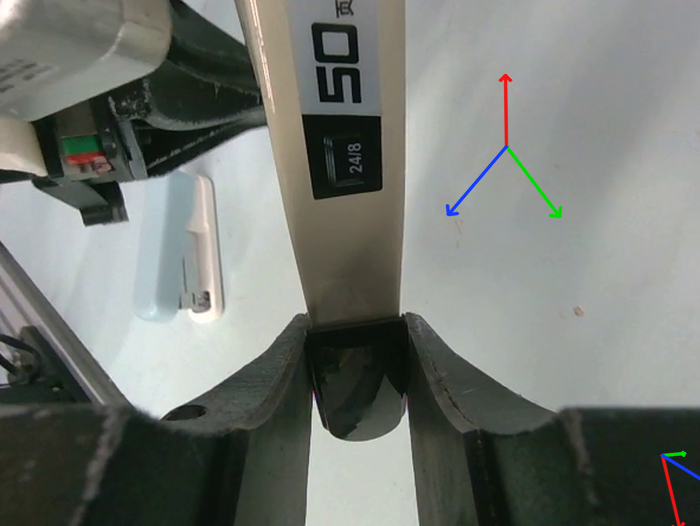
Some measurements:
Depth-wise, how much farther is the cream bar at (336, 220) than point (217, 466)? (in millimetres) The gap is 60mm.
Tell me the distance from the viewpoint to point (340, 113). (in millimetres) Its depth is about 93mm.
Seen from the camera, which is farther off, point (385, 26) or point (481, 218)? point (481, 218)
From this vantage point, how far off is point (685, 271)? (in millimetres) I'd estimate 181mm.
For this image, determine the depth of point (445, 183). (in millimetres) About 239mm from the camera.
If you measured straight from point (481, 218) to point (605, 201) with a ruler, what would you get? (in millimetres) That's roughly 56mm.
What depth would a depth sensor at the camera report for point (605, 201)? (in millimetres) I'd estimate 198mm.
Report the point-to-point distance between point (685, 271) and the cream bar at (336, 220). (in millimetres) Best guess: 157mm.
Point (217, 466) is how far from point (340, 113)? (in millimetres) Just about 69mm.
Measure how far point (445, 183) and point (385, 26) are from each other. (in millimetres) It's about 160mm.
